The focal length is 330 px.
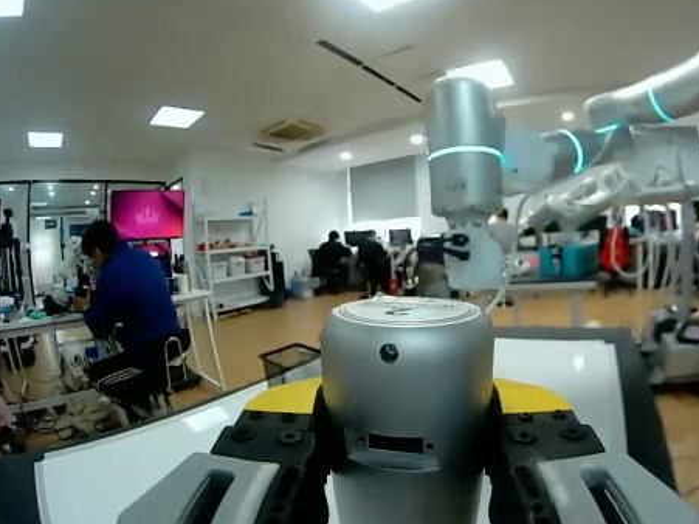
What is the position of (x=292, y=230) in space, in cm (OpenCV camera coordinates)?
(-103.6, -55.3, 581.3)

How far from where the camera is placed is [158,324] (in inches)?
56.97

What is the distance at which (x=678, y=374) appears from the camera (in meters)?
1.053

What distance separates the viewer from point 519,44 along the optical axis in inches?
83.21

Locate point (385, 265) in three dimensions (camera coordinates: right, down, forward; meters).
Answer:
(0.606, 0.068, 5.583)

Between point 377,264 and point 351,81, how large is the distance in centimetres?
320.7

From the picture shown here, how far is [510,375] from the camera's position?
1.632 feet

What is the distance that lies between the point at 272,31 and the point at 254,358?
278.4 centimetres

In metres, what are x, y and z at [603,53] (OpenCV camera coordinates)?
(2.286, -1.980, 1.906)

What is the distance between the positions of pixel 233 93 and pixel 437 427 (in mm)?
3679

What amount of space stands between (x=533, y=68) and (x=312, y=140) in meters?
3.407

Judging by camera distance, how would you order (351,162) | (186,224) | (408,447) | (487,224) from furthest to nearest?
(351,162), (186,224), (487,224), (408,447)

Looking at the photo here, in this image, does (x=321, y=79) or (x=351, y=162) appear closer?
(x=321, y=79)

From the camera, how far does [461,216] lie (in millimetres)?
379

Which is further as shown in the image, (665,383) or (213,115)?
(213,115)

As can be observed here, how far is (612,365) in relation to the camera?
0.426 metres

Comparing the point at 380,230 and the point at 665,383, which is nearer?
the point at 665,383

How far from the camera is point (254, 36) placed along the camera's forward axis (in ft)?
6.761

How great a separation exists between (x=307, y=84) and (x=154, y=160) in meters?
3.460

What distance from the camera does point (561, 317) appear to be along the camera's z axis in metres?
2.792

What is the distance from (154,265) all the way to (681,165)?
122.70 inches

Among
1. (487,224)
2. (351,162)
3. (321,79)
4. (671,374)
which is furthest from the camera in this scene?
(351,162)

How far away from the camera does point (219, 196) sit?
16.243 feet
